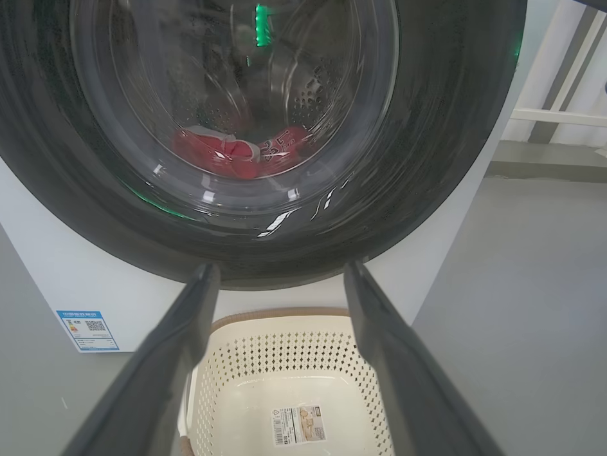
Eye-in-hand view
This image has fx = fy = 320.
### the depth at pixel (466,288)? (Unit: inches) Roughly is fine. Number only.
32

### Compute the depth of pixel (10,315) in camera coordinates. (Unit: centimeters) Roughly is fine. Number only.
50

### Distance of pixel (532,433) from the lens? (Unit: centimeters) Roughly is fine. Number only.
54

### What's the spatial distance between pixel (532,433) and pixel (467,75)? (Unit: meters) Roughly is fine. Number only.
0.60

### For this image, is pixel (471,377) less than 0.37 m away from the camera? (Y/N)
N

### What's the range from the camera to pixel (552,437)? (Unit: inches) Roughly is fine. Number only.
21

